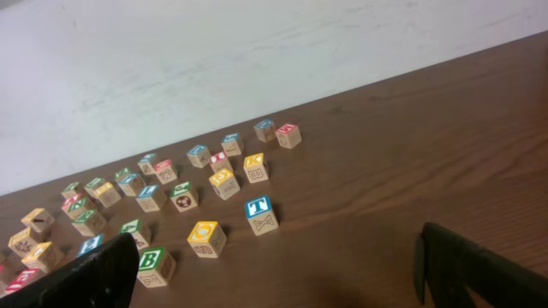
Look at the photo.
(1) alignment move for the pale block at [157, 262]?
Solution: The sideways and vertical offset from the gripper's axis to the pale block at [157, 262] is 126 millimeters left and 164 millimeters down.
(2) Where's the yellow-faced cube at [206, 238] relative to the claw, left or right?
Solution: To reach the yellow-faced cube at [206, 238], the hand has to go left.
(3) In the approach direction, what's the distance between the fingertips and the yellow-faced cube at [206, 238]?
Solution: In the pointing direction, the distance still to close between the jaws and the yellow-faced cube at [206, 238] is 170 millimeters.
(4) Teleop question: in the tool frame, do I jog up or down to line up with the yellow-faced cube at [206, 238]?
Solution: In the gripper frame, pointing straight at the yellow-faced cube at [206, 238] requires the gripper to move down.
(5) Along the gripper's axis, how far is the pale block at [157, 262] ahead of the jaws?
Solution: Along where the gripper points, the separation between its tips and the pale block at [157, 262] is 152 millimeters.
